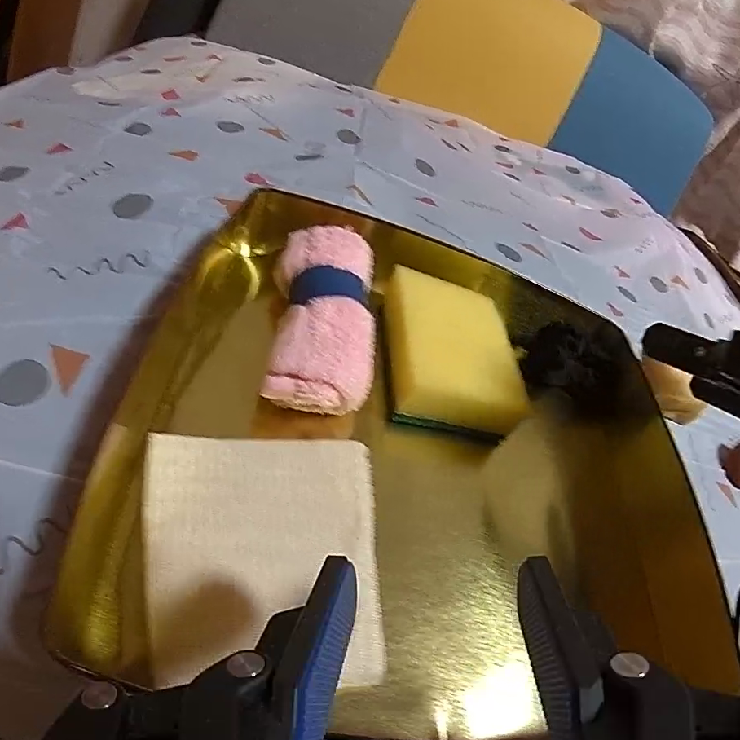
Operator: Compared to the yellow sponge, does the pink towel roll lie to the left or the right in this wrist-camera image?
A: right B: left
Robot: B
Operator: Is the pink towel roll broader than 70 mm?
A: Yes B: No
Robot: B
Operator: Horizontally in the image, is the gold tray at <625, 542> on the left or the right of the pink towel roll?
A: right B: left
Robot: A
Operator: Which direction in the image, down or up, should the yellow sponge be moved toward the gold tray at <625, 542>?
A: up B: down
Robot: B
Operator: In the image, is the gold tray at <625, 542> down or up with respect to the pink towel roll?
A: down B: up
Robot: A
